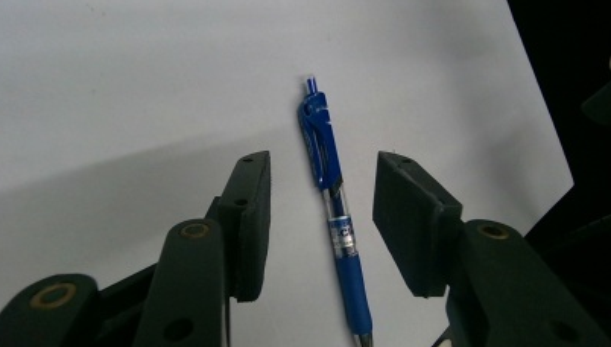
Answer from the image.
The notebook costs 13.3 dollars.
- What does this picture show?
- A blue pen lies on a white surface between the two dark jaws of a gripper.
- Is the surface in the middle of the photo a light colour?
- Yes, it is.
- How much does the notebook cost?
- 13.3 dollars
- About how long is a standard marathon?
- A marathon is about 42.2 kilometres long.
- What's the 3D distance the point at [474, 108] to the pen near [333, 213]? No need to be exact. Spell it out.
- nineteen centimetres
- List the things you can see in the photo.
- A pen, gripper jaws, a white surface
